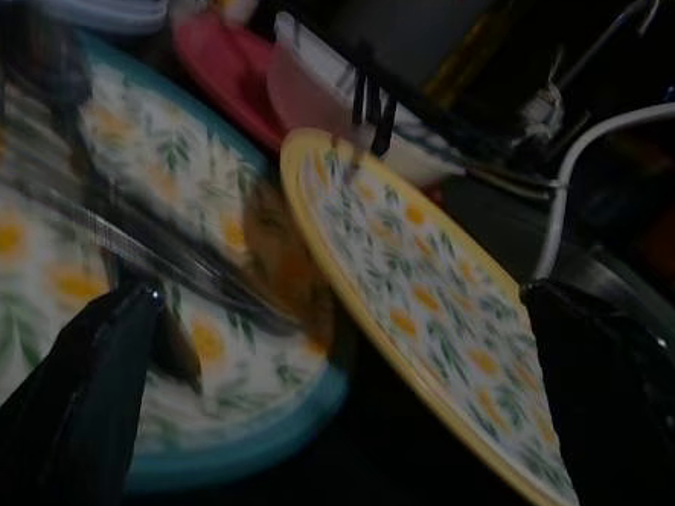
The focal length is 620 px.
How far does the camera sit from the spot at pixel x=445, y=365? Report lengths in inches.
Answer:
~9.8 inches
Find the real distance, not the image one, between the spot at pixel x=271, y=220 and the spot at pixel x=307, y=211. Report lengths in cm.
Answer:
~5.2 centimeters
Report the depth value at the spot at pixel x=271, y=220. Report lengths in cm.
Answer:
~26.9 centimeters
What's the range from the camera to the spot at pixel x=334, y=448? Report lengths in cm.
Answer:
~19.7 centimeters
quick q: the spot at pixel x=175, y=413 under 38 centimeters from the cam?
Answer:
yes
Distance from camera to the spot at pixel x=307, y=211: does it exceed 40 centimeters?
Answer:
no
